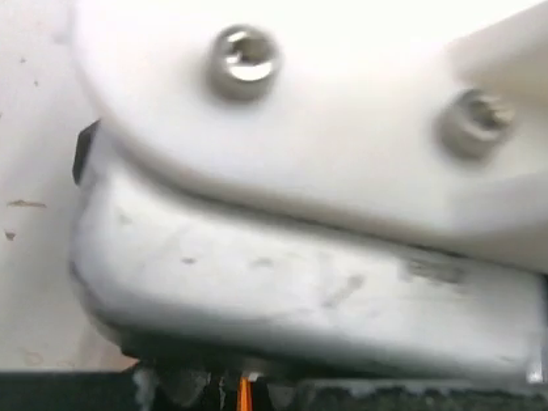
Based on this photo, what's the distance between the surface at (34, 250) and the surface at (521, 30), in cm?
About 20 cm

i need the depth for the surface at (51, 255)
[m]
About 0.21 m

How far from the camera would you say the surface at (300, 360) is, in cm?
About 4 cm

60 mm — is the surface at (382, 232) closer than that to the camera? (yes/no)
Yes

